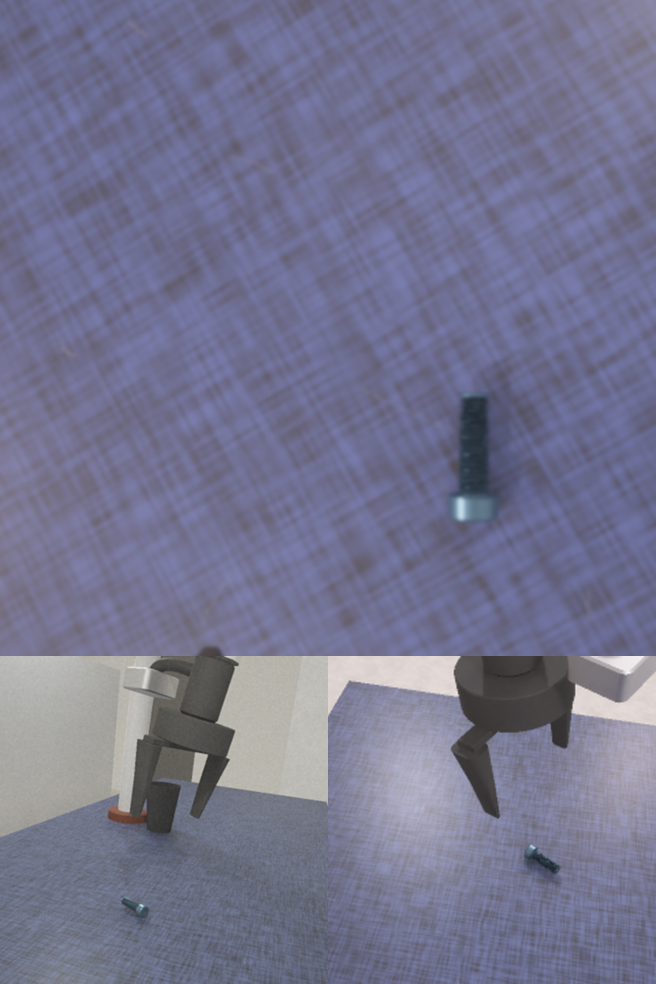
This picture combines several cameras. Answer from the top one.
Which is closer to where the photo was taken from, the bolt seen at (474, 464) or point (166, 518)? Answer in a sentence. In this photo, of the bolt seen at (474, 464) and point (166, 518), the one closer to the camera is the bolt seen at (474, 464).
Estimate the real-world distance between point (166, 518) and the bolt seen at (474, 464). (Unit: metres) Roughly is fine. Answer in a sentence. The Euclidean distance from point (166, 518) to the bolt seen at (474, 464) measures 0.10 m.
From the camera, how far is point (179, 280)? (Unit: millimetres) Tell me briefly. Point (179, 280) lies at roughly 268 mm from the camera.
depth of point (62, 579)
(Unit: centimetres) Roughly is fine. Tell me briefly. The distance from the camera to point (62, 579) is 27 cm.
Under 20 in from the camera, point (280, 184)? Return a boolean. true
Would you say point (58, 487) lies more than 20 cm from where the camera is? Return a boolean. true
